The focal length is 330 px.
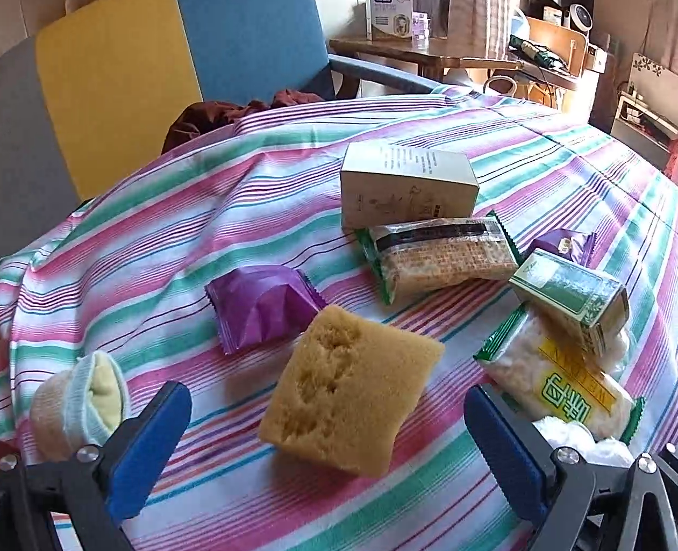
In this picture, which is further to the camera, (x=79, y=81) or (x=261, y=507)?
(x=79, y=81)

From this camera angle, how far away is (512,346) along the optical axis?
15.4cm

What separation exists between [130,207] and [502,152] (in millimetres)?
417

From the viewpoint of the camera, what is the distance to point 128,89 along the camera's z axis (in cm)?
56.3

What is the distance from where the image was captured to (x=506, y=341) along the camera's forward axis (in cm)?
15.7

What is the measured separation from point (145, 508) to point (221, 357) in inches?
3.77

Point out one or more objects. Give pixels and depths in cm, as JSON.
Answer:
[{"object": "yellow sponge", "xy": [351, 389], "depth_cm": 12.8}]

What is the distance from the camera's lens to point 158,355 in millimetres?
169

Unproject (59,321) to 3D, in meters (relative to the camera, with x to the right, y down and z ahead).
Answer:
(-0.225, 0.035, 0.194)

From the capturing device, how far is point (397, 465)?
5.20 inches

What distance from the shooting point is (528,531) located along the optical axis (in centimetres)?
9.9

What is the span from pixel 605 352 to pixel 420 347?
0.108m

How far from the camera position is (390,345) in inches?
5.38

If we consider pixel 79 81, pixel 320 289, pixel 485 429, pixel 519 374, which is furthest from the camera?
pixel 79 81

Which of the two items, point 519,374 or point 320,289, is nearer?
point 519,374

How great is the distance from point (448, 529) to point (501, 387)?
3.10 inches

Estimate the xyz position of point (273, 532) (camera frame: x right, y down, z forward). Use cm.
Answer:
(-2.7, 11.1, 10.9)

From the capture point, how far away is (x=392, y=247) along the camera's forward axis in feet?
0.657
